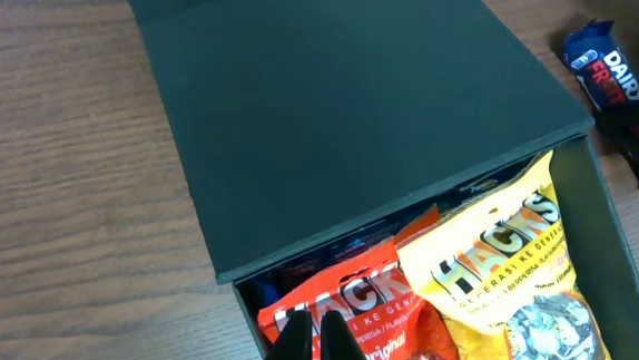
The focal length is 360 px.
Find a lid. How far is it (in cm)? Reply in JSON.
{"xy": [347, 104], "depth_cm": 19.1}
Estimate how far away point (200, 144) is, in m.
0.187
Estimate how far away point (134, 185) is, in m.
0.231
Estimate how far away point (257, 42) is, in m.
0.214
